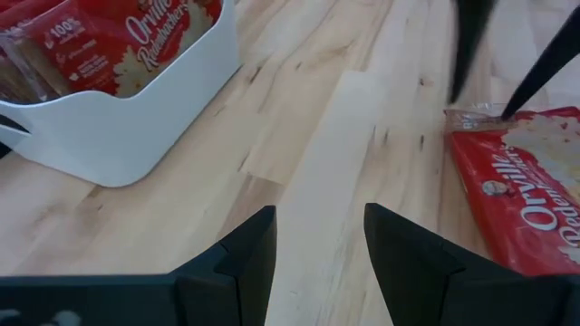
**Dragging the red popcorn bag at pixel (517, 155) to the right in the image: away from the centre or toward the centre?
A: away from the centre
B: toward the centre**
A

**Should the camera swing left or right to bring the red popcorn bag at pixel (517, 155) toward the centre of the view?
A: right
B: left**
A

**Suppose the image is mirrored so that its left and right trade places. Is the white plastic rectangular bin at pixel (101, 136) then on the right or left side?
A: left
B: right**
B

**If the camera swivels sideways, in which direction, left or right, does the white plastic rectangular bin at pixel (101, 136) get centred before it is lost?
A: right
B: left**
B

